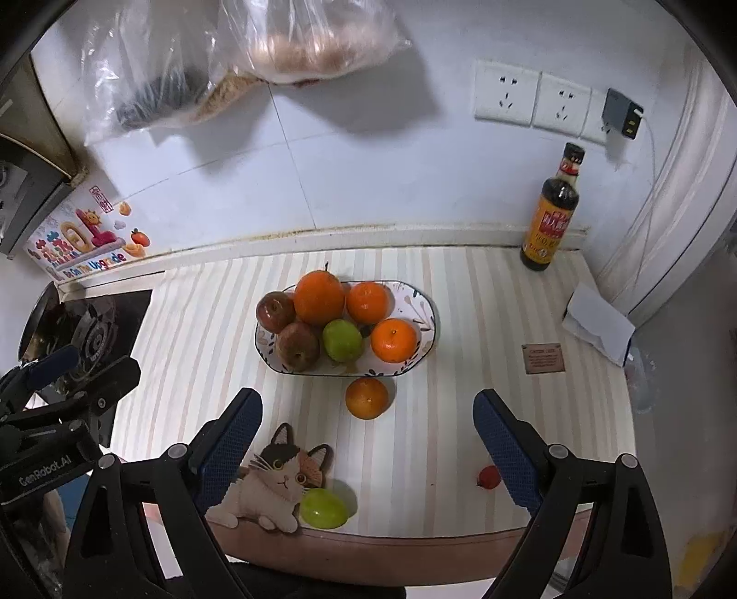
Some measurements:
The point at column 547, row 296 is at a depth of 433 millimeters.
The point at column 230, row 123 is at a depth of 312 millimeters.
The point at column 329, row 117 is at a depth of 318 millimeters.
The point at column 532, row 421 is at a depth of 335 millimeters.
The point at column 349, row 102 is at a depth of 298 millimeters.
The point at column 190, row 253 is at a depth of 551 millimeters.
